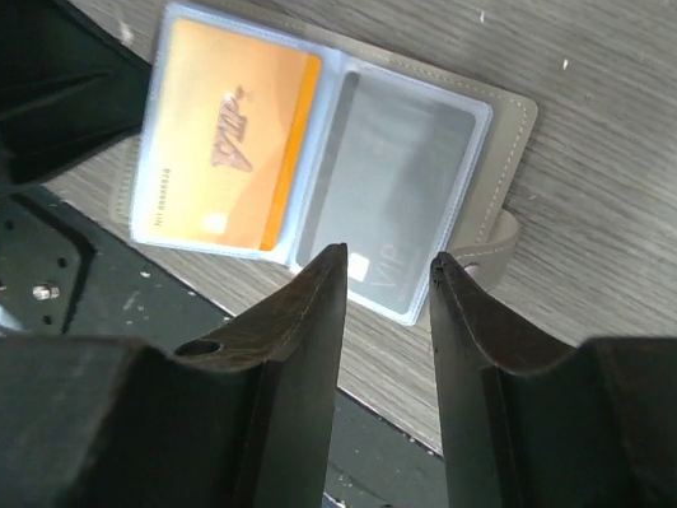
(1) In the actual world, the orange VIP card at (236, 97) is how far from the card holder at (397, 203)?
Solution: roughly 2.9 inches
(2) How far does the camera sit from the orange VIP card?
Solution: I'd estimate 7.2 inches.
(3) The orange VIP card less wide than 4.7 inches? (yes/no)
Solution: Yes.
